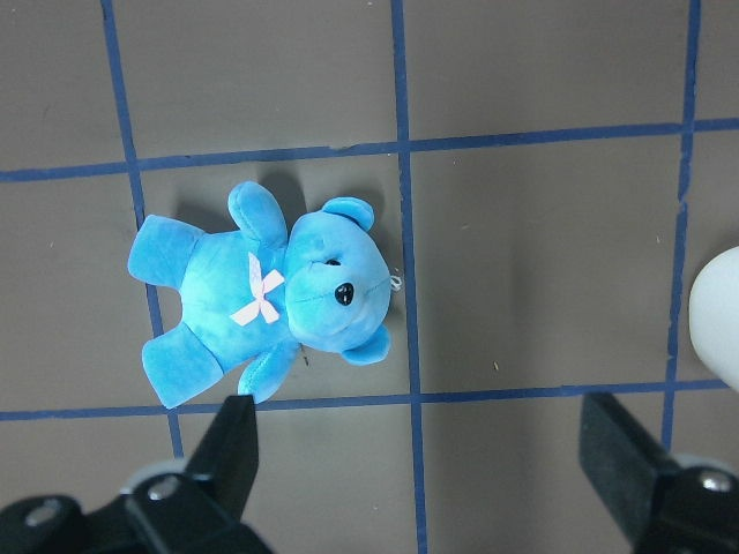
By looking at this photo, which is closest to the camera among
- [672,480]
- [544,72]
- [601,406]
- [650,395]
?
[672,480]

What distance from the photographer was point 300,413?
1.641 feet

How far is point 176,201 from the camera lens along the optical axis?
0.471 meters

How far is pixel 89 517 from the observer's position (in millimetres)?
106

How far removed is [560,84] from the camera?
44.7 centimetres

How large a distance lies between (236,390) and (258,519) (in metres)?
0.133

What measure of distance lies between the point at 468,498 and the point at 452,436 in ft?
0.210

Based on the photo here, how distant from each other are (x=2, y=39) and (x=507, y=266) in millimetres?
478

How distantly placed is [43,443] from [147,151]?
30.1 centimetres

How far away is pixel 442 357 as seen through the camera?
48.8cm

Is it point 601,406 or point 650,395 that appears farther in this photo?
point 650,395

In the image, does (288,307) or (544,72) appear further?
(544,72)

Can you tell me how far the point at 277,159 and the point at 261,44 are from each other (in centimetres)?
9.6

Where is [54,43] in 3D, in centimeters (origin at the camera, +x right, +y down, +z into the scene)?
(-27.3, -19.9, 45.3)

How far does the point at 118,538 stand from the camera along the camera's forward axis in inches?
4.00

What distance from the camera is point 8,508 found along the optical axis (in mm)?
99

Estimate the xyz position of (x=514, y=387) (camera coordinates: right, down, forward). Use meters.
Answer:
(0.128, 0.102, 0.490)

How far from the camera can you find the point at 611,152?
1.492ft

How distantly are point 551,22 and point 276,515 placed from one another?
0.508 metres

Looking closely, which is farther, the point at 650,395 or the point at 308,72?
the point at 650,395

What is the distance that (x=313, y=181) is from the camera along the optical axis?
0.464m

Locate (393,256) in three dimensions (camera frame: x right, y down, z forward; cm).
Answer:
(1.6, -1.7, 47.3)

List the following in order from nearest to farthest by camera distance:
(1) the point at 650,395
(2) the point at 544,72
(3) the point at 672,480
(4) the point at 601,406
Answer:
(3) the point at 672,480 → (4) the point at 601,406 → (2) the point at 544,72 → (1) the point at 650,395
